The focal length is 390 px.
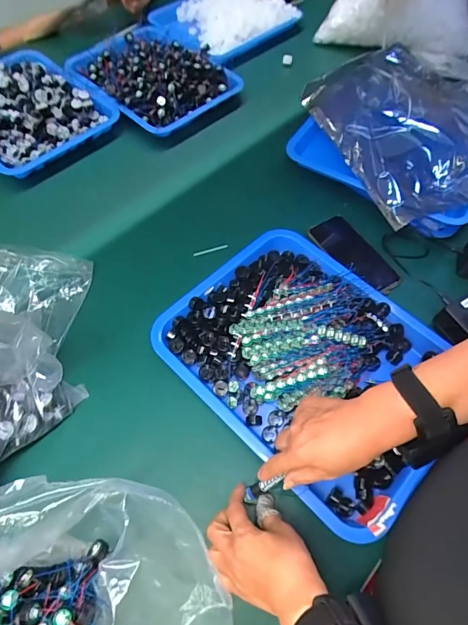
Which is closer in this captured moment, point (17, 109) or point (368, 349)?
point (368, 349)

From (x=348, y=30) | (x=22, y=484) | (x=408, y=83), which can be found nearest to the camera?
(x=22, y=484)

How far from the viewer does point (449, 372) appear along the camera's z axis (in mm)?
358

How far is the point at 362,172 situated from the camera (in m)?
0.648

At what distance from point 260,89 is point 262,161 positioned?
196 mm

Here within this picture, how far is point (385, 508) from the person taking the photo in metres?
0.452

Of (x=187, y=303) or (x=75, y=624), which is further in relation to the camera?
(x=187, y=303)

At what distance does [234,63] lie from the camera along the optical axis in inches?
31.26

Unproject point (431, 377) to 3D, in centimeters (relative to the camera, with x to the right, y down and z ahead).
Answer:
(18.3, 6.0, 36.4)

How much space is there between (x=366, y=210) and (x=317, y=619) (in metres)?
0.617

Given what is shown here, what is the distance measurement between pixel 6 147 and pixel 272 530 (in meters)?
0.760

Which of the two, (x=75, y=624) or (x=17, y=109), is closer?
(x=75, y=624)

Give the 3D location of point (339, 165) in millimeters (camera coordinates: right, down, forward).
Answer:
(178, -248, 665)

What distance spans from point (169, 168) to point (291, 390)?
54.8 cm

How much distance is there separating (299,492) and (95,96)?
767 mm

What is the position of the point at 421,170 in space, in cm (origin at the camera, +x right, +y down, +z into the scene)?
(31.7, -24.0, 66.8)

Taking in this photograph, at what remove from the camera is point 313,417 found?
0.408m

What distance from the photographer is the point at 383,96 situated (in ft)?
2.338

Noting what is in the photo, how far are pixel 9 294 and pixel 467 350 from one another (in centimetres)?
59.0

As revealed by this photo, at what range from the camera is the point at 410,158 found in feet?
2.218

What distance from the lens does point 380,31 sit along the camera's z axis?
85.1 centimetres

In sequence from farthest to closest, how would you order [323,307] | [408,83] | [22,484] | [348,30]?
[348,30]
[408,83]
[323,307]
[22,484]

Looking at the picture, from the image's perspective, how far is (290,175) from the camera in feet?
2.472
